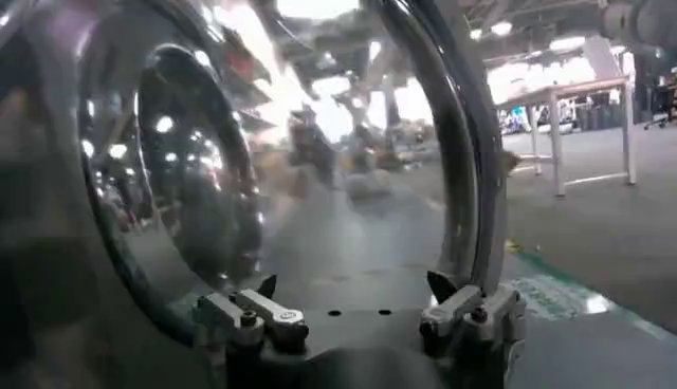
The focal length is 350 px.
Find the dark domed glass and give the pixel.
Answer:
(191, 180)

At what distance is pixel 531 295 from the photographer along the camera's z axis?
1.12 meters
